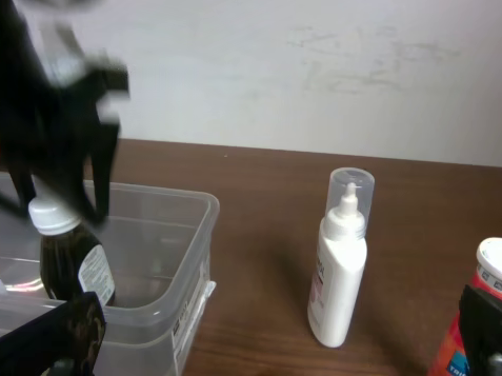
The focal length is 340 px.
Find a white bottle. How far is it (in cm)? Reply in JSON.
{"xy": [341, 250], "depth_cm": 23.5}
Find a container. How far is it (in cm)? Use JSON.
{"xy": [155, 235], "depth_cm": 31.0}
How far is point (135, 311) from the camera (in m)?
0.190
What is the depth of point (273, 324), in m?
0.294
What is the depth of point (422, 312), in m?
0.314
